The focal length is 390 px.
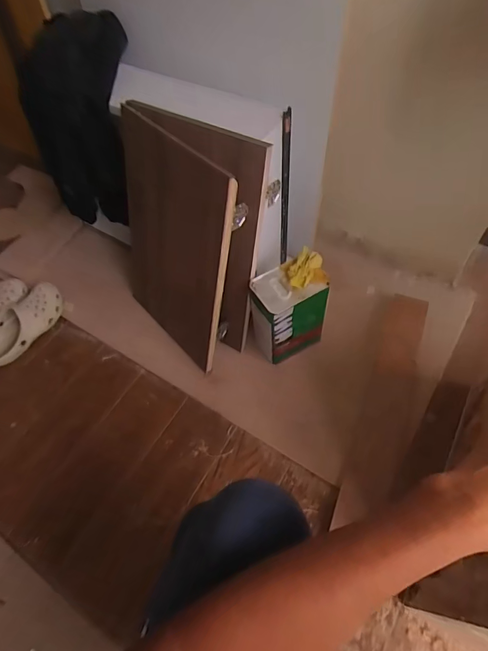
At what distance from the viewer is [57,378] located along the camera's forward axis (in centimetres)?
105.9

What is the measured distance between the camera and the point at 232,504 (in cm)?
38.7

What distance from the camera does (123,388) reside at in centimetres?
100.5

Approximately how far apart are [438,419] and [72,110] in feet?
3.699

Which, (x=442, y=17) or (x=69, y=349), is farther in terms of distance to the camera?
(x=69, y=349)

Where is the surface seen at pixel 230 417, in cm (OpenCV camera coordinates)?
(-3.5, 23.3, 97.5)

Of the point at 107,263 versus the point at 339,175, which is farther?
the point at 107,263

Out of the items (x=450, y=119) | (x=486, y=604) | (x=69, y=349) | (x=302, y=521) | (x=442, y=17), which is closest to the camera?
(x=302, y=521)

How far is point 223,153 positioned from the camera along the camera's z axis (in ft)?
2.295

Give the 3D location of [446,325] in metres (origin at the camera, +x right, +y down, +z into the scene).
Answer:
(0.541, 0.001, 1.031)

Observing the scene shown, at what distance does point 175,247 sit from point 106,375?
39.4cm

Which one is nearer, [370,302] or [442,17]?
[442,17]

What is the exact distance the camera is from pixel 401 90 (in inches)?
32.49

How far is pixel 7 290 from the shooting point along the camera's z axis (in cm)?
116.1

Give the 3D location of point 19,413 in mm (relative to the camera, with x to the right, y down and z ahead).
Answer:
(-567, 221, 976)

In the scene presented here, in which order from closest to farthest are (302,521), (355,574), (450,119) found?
(355,574) → (302,521) → (450,119)

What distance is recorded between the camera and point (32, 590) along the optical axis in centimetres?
75.4

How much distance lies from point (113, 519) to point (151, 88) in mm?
963

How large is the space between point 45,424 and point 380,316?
0.883 meters

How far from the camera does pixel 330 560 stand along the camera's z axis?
0.295 m

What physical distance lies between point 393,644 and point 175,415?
0.610m

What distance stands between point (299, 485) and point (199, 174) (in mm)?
662

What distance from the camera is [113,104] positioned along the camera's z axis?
0.841 metres
